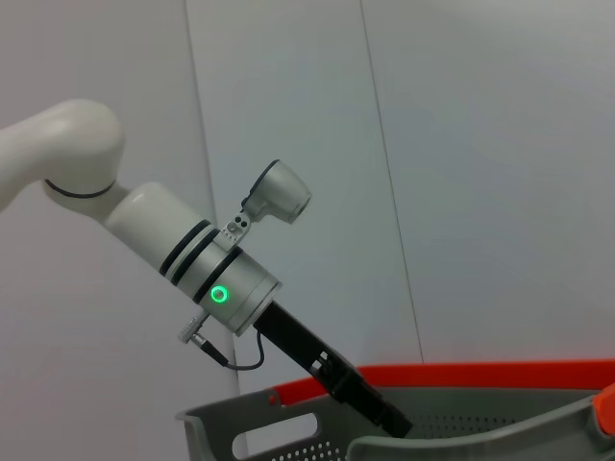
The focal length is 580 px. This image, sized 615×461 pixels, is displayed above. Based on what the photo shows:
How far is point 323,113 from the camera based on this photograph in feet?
2.498

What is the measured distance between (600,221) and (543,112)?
0.109 m

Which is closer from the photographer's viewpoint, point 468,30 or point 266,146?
point 468,30

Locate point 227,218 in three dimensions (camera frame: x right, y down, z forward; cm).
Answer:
(-14.3, -2.4, 96.4)

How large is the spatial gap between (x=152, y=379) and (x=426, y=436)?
0.439 m

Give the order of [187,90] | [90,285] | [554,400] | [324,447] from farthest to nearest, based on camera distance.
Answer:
[187,90] > [90,285] > [324,447] > [554,400]

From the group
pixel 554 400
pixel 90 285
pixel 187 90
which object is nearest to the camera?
pixel 554 400

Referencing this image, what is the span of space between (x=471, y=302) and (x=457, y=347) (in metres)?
0.054

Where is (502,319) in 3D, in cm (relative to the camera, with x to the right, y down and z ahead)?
(18.5, 8.5, 57.5)

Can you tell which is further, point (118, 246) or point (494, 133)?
point (118, 246)

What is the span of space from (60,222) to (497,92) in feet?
2.052

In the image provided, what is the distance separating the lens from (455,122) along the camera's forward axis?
0.601 metres

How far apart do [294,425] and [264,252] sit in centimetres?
25.9

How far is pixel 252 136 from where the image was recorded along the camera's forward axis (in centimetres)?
89.2

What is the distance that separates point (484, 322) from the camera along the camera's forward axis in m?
0.592

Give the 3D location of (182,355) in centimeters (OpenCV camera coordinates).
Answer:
(-20.5, 19.2, 91.2)

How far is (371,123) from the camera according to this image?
696 millimetres

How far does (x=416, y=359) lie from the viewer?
2.193 feet

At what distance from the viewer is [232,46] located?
0.914 metres

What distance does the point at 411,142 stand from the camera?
2.131 ft

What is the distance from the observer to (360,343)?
2.421 ft

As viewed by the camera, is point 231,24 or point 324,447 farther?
point 231,24

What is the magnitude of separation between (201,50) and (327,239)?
0.435 m
